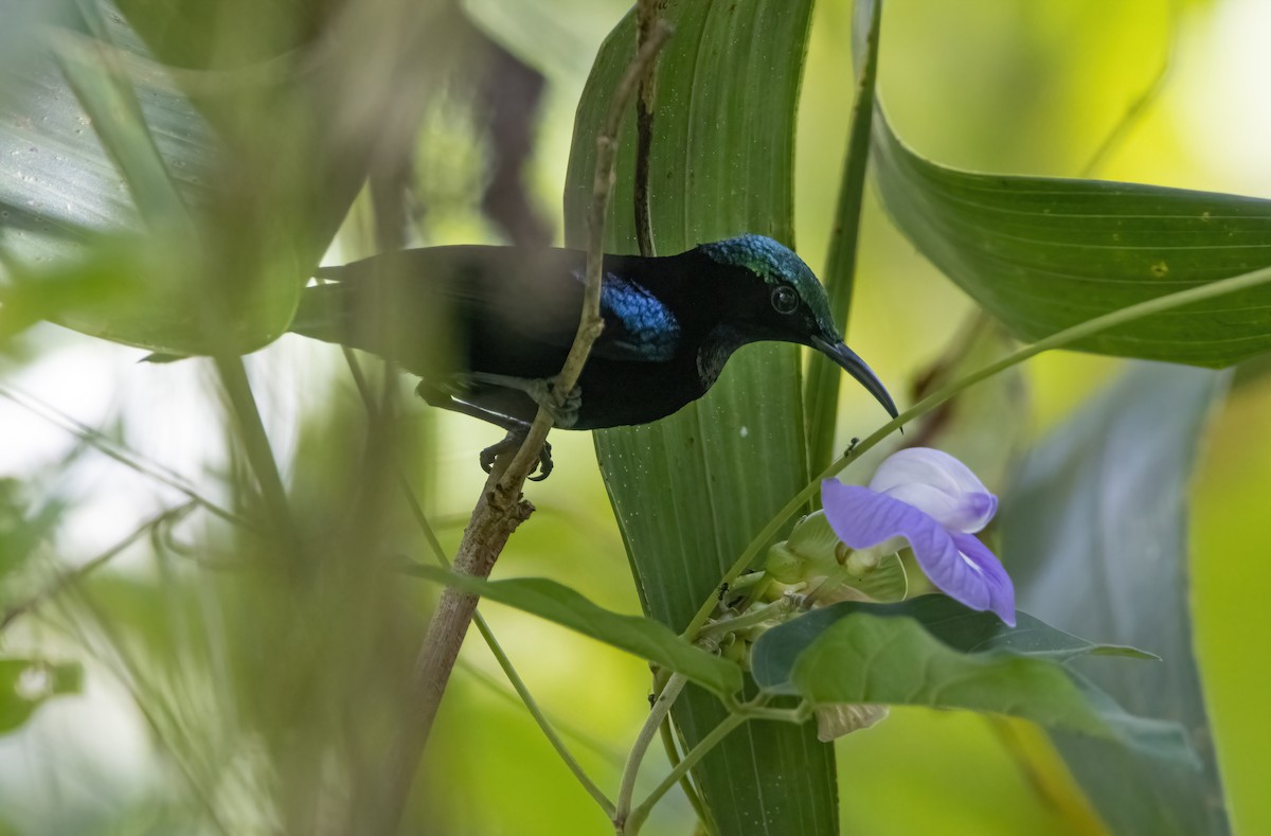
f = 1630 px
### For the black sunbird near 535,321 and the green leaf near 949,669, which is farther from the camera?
black sunbird

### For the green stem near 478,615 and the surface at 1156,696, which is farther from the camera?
surface at 1156,696

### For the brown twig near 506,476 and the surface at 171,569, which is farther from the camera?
brown twig near 506,476

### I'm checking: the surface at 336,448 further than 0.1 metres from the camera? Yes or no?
Yes.

